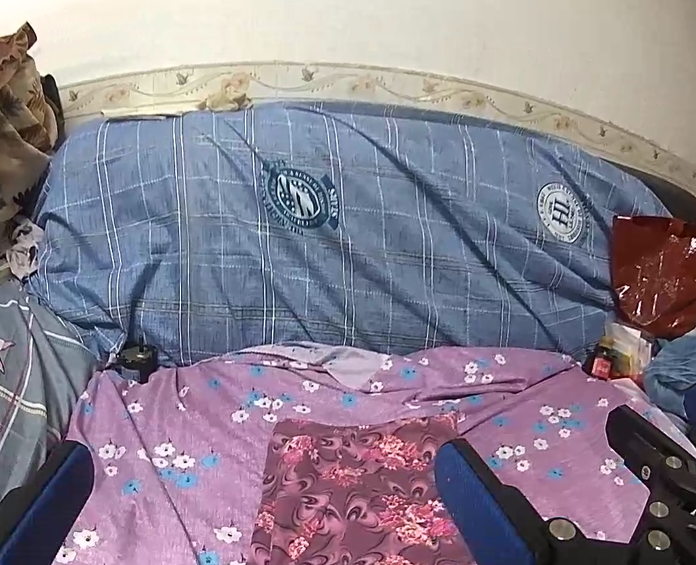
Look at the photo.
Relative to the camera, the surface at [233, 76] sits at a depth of 86.2 cm.
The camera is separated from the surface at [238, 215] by 67.2 cm.
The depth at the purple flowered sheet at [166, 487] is 38.3 cm.
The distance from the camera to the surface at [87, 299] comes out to 60.9 cm.
